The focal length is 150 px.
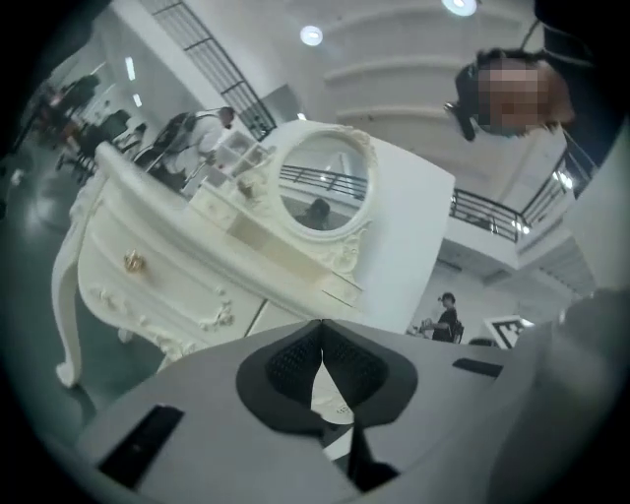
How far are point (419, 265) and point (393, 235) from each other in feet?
0.79

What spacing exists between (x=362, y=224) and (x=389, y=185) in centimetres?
57.8

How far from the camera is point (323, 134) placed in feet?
2.21

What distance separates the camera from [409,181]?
94.4cm

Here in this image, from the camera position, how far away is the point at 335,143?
740mm

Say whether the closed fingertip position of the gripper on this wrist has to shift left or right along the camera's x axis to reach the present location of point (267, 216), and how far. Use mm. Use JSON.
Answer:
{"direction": "left", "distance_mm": 216}

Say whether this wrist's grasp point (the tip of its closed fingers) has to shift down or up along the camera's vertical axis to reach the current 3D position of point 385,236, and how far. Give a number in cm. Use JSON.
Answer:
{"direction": "up", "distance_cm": 14.5}

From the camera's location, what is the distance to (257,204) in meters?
0.59

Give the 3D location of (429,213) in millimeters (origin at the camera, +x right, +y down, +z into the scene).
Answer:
(768, -258, 848)

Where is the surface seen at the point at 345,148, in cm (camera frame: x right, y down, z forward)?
(16.9, -60.7, 76.3)

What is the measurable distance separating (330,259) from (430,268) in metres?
0.62

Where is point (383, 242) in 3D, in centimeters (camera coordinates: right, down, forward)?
(41.8, -5.3, 87.9)

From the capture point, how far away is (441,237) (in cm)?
78.4

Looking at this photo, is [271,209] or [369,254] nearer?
[271,209]

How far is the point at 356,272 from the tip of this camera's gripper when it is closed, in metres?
0.81

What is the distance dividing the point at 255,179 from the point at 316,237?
14.43 inches

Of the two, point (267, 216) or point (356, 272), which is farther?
point (356, 272)

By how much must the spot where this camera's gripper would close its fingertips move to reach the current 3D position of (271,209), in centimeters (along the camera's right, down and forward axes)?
(-20.1, -23.4, 49.8)

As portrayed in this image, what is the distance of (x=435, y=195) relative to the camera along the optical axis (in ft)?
2.88

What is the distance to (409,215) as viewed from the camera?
0.86 m

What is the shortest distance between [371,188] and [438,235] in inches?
21.39

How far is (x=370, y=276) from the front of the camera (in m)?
0.84

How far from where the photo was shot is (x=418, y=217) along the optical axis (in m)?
0.85

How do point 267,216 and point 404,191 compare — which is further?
point 404,191

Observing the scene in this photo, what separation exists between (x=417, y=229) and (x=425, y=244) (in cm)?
10.6
